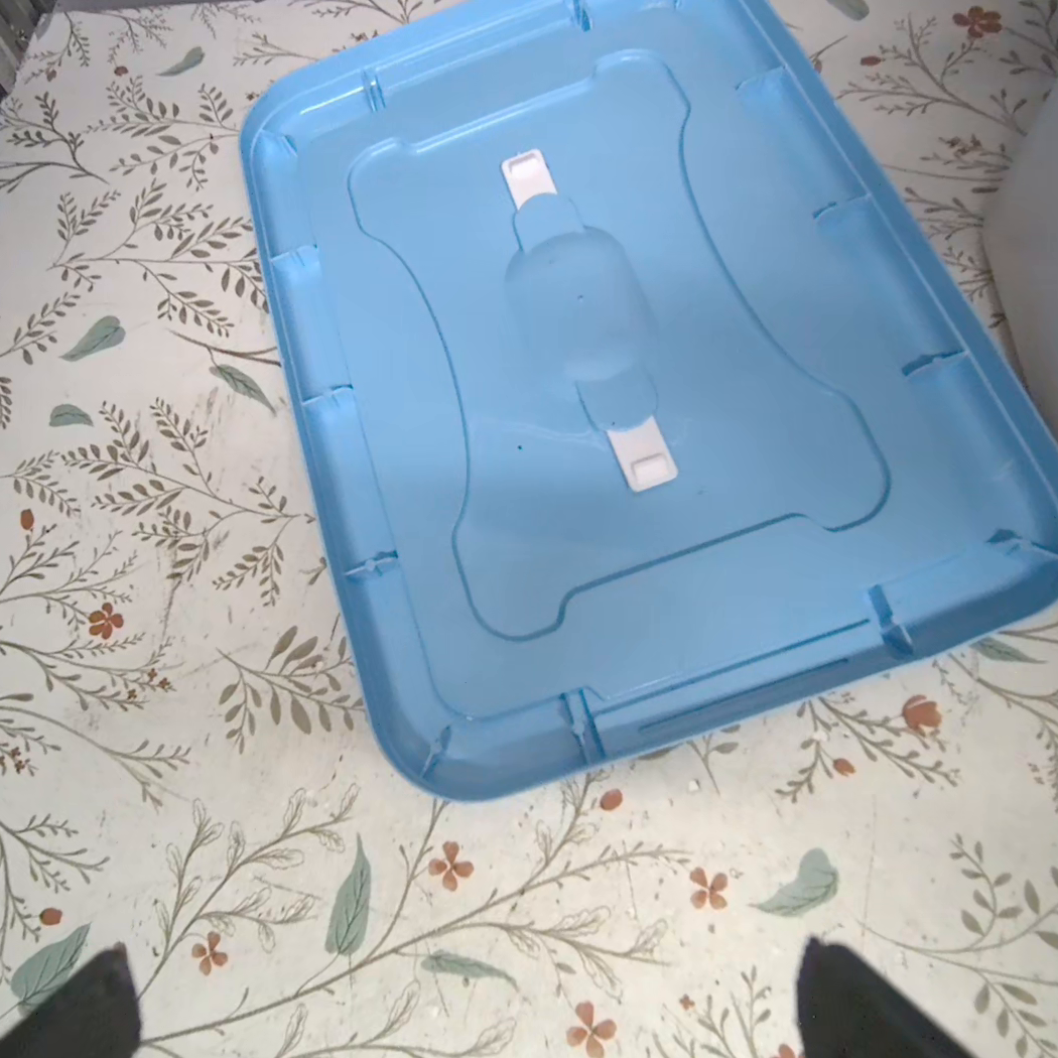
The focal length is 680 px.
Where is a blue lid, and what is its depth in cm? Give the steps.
Position in the image: (691, 475)
Opposite edges: (306, 460), (930, 249)
Apparent size = sqrt((930 - 306)^2 + (460 - 249)^2) = 659 px
Physical size: about 25.2 cm
Distance from the camera = focal length * physical size / apparent size = 680 * 25.2 / 659 = 26.0 cm
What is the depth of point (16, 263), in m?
0.343
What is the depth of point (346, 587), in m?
0.255
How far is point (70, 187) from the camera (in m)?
0.355
